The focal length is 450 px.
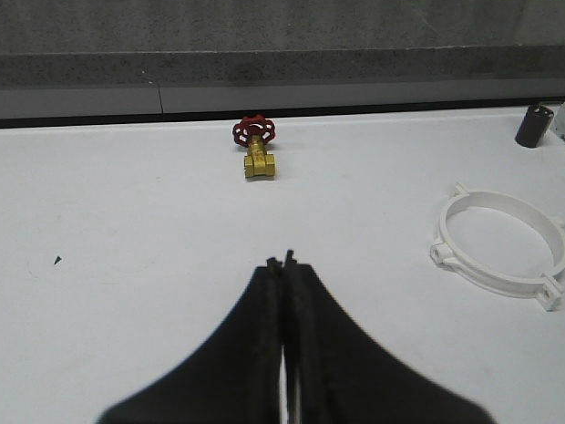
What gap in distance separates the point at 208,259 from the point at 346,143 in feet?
0.83

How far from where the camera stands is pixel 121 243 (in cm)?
43.3

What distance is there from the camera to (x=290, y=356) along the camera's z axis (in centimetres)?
10.9

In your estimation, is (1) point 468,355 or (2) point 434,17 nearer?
(1) point 468,355

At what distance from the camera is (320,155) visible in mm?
552

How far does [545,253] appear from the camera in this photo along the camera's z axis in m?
0.45

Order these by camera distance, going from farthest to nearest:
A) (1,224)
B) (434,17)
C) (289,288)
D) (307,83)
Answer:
(434,17), (307,83), (1,224), (289,288)

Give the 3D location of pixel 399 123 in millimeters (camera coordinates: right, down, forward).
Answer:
(161, -122, 613)

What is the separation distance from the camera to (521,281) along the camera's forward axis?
0.40 metres

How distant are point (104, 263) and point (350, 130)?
349 mm

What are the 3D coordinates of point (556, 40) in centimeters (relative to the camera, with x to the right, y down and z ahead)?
(38.7, -24.2, 62.8)

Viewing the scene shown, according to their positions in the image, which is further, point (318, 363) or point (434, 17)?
point (434, 17)

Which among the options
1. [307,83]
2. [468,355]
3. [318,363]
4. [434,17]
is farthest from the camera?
[434,17]

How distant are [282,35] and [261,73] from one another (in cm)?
6.8

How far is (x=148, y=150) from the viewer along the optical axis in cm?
54.3

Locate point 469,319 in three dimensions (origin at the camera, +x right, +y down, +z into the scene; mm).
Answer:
(158, 90, 385)

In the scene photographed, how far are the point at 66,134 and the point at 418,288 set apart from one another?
45.5 centimetres

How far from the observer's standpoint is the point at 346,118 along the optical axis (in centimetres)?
61.8

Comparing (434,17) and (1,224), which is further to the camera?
(434,17)

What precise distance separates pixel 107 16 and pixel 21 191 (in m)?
0.27

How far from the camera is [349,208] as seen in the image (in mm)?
483

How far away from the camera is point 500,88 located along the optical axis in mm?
649

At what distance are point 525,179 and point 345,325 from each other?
1.725 ft
